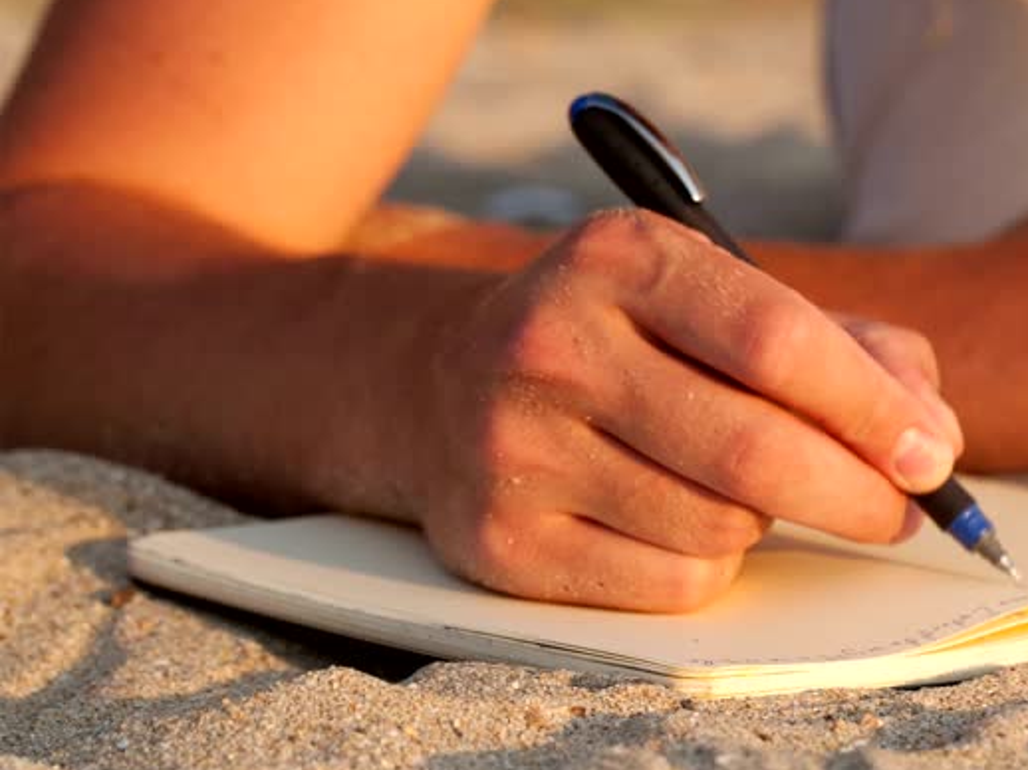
What is the real-world size of the pen at pixel <685, 205> at its longest?
0.13 m
Give me the direct distance from the pen at pixel <685, 205> to the open notebook at pixel <796, 598>.
0.08 m
